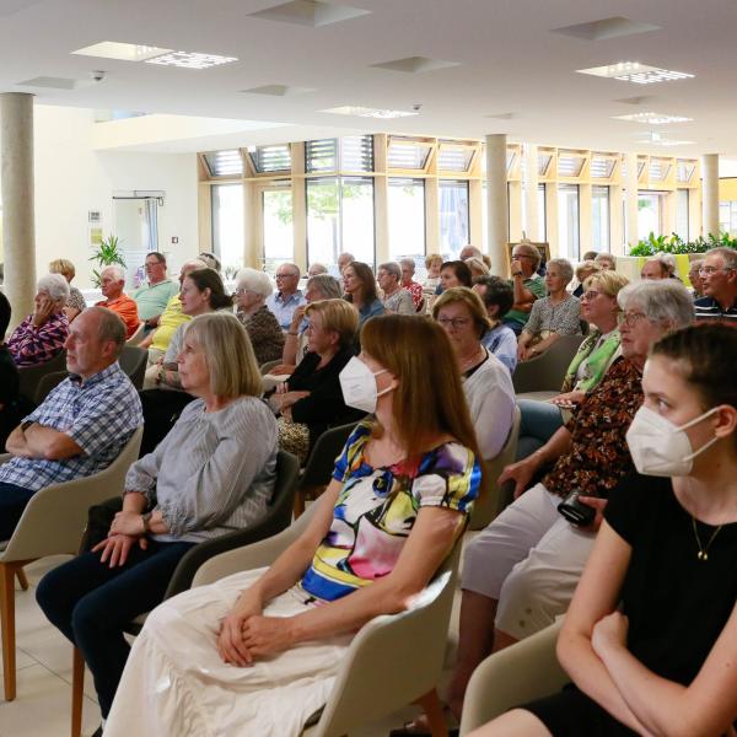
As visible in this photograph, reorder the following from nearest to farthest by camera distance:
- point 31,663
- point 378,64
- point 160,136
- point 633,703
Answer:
point 633,703 < point 31,663 < point 378,64 < point 160,136

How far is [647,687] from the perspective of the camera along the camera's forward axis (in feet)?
5.64

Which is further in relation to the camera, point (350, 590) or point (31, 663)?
point (31, 663)

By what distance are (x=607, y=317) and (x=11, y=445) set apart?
2634 mm

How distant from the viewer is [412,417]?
2.40 meters

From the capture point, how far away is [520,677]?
6.35 feet

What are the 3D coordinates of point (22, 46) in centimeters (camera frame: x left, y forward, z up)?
(288, 822, 269)

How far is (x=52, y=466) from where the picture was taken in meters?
3.62

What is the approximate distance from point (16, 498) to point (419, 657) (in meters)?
1.92

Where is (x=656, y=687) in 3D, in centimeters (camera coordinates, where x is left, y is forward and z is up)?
(-50, 171, -55)

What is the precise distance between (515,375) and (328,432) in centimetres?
226

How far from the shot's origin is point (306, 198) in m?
18.4

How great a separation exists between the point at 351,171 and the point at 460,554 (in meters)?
16.1

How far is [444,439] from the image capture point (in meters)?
2.42

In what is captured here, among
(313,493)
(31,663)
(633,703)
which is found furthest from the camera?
(313,493)

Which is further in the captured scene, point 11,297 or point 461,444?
point 11,297

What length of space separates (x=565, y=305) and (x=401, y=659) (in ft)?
17.5

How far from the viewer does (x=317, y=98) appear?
38.0 ft

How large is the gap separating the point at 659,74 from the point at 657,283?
26.1 feet

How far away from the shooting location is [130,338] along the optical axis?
805 centimetres

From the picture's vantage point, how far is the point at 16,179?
10.8 meters

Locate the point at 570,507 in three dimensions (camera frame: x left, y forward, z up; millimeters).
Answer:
(-573, 2791, -395)
